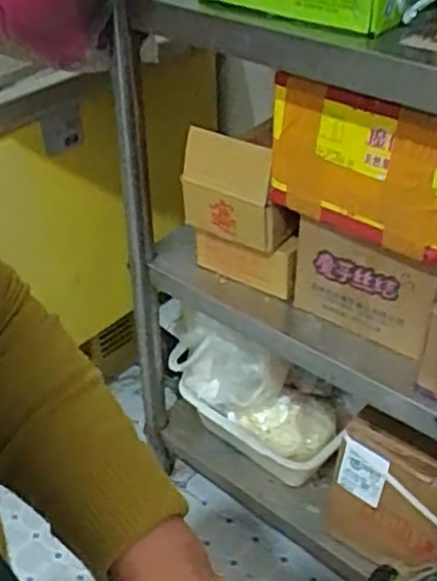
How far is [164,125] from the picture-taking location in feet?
3.567

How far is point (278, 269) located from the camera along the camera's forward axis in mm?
1096

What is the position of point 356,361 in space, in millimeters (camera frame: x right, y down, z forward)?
(208, 107, 1054)

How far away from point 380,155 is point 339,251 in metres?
0.169

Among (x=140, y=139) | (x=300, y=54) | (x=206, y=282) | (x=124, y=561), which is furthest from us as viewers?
(x=206, y=282)

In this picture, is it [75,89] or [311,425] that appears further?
[311,425]

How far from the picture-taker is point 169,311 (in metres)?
1.622

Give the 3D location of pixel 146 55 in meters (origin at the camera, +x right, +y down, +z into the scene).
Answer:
(-0.106, -0.347, 1.062)

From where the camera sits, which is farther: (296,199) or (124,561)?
(296,199)

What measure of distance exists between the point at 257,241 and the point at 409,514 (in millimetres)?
519

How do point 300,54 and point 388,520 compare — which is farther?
point 388,520

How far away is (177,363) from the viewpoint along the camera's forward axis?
1387 millimetres

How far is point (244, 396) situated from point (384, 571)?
1.734ft

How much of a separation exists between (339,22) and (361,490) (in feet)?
2.343

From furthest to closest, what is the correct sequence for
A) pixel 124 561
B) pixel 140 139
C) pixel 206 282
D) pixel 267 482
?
pixel 267 482
pixel 206 282
pixel 140 139
pixel 124 561

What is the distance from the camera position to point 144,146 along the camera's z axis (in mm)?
1082

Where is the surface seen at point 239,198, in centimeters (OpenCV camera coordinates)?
(3.0, -13.5, 104.9)

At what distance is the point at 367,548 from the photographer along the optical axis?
1.210 metres

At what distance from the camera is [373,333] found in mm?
1032

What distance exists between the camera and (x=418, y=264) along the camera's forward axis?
0.921 meters

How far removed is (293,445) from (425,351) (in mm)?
462

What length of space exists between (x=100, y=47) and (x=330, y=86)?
0.345 metres

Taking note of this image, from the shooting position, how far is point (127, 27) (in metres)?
0.964
